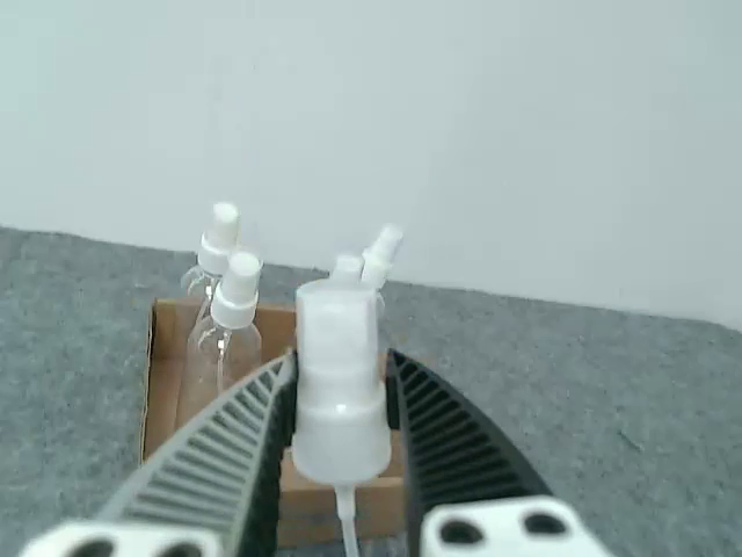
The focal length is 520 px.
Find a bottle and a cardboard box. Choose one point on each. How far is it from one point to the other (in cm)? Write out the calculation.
Bottle: pixel (223, 353), depth: about 29.2 cm
Cardboard box: pixel (307, 504), depth: about 28.3 cm
Difference across the image: about 9.3 cm
Depth difference = 29.2 - 28.3 = 0.9 cm
Distance = sqrt(difference across the image^2 + depth difference^2) = sqrt(9.3^2 + 0.9^2) = 9.3 cm
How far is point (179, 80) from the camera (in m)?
0.435
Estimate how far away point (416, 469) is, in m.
0.091
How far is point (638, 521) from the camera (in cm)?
40.4
